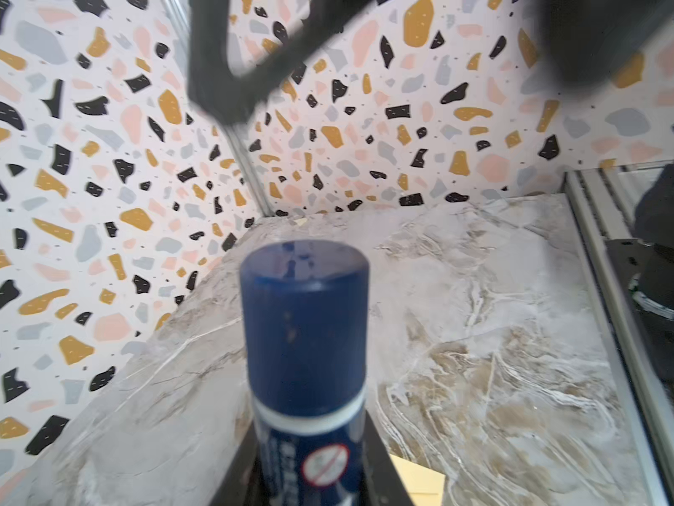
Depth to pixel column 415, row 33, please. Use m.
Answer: Somewhere near 0.546 m.
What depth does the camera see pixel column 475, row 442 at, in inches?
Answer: It's about 11.0 in away.
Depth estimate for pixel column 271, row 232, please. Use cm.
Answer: It's 74.7 cm away.
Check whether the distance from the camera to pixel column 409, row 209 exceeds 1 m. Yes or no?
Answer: no
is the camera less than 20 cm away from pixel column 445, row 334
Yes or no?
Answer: no
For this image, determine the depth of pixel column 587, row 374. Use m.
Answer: It's about 0.305 m away.
